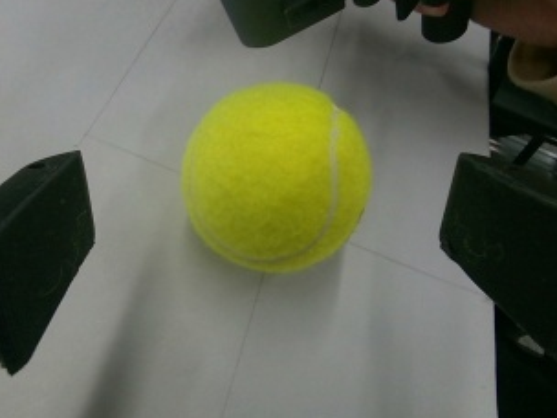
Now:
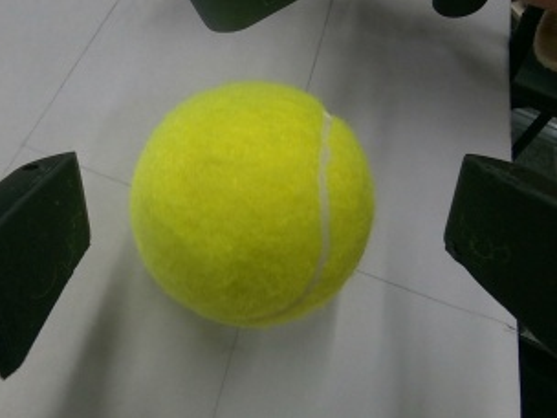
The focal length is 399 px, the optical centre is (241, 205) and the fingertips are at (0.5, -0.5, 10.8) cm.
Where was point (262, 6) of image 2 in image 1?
[287, 28]
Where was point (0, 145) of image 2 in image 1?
[67, 135]
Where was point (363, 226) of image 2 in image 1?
[364, 187]
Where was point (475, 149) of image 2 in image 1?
[466, 150]
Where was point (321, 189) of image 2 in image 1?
[332, 156]
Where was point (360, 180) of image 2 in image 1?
[360, 154]
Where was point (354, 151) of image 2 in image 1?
[356, 132]
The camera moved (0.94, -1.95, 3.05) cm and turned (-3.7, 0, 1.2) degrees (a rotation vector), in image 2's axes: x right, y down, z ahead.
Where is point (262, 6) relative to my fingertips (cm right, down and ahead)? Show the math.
In image 1: (287, 28)
Lens distortion: small
With the camera's turn undone = (287, 28) rotated by (3.7, 0, -1.2) degrees = (284, -5)
Shift in x = 284 − 262 = 22 px
Pixels from centre = 284 − 241 = 43 px
Depth = (focal length × move right − pixels from centre × move ahead) / shift = (399 × 0.94 − 43 × 3.05) / 22 = (375.06 − 131.15) / 22 = 243.91 / 22 = 11.1 cm
Right of the camera = (x − centre x) × depth / focal length = (262 − 241) × 11.1 / 399 = 0.6 cm
Down from the camera = (y − centre y) × depth / focal length = (6 − 205) × 11.1 / 399 = -5.5 cm
Offset = (right, down, depth) − fingertips = (0.6, -5.5, 11.1) − (0.5, -0.5, 10.8) = (0.1, -5.0, 0.3) cm
Between the fingers? no
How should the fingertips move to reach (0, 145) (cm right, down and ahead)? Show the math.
In image 1: (67, 135)
Lens distortion: small
With the camera's turn undone = (67, 135) rotated by (3.7, 0, -1.2) degrees = (63, 112)
Shift in x = 63 − 0 = 63 px
Pixels from centre = 63 − 241 = -178 px
Depth = (focal length × move right − pixels from centre × move ahead) / shift = (399 × 0.94 − (-178) × 3.05) / 63 = (375.06 − (-542.9)) / 63 = 917.96 / 63 = 14.6 cm
Right of the camera = (x − centre x) × depth / focal length = (0 − 241) × 14.6 / 399 = -8.8 cm
Down from the camera = (y − centre y) × depth / focal length = (145 − 205) × 14.6 / 399 = -2.2 cm
Offset = (right, down, depth) − fingertips = (-8.8, -2.2, 14.6) − (0.5, -0.5, 10.8) = (-9.3, -1.7, 3.8) cm
Between the fingers? no
